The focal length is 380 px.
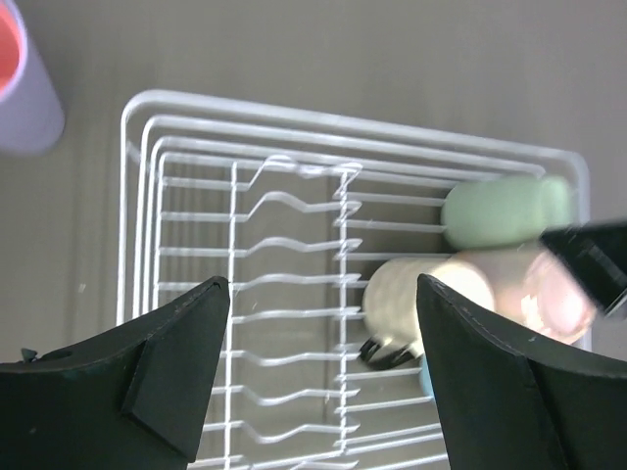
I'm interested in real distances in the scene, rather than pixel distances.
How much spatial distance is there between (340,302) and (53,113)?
0.293 metres

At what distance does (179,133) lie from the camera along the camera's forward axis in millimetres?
350

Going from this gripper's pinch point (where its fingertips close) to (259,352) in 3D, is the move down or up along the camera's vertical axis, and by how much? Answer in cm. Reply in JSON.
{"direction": "down", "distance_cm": 9.2}

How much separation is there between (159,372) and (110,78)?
33.0 cm

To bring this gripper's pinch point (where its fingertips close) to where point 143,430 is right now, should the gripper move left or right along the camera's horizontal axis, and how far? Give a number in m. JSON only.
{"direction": "left", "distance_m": 0.039}

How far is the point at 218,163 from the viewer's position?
35.9 cm

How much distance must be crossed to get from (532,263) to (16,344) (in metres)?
0.424

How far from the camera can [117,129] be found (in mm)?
332

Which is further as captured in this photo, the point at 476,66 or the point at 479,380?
the point at 476,66

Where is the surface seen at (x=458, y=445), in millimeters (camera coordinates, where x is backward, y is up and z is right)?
(-103, -57, 38)

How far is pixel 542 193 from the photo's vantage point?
0.331 metres

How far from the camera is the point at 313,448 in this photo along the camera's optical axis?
377 mm

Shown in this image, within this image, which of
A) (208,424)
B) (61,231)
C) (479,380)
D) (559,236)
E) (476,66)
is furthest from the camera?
(476,66)

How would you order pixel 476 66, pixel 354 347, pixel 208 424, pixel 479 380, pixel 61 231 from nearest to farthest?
1. pixel 479 380
2. pixel 61 231
3. pixel 208 424
4. pixel 354 347
5. pixel 476 66

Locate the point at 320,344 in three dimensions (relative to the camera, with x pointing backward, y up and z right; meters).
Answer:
(-0.385, -0.109, 0.002)

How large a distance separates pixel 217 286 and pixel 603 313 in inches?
9.09

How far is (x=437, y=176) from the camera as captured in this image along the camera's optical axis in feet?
1.454

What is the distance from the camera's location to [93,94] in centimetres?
32.7

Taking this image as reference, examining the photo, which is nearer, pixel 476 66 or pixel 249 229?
pixel 249 229

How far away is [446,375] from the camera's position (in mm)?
113

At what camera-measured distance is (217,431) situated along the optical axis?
1.141 ft

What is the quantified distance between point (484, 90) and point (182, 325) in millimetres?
491

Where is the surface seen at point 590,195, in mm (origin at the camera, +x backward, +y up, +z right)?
(-532, 57, 382)

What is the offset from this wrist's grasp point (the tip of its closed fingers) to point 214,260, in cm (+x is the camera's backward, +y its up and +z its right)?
(-20.4, -0.4, -9.8)

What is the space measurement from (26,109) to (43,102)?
20 mm

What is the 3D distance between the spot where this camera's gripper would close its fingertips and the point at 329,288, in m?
0.245
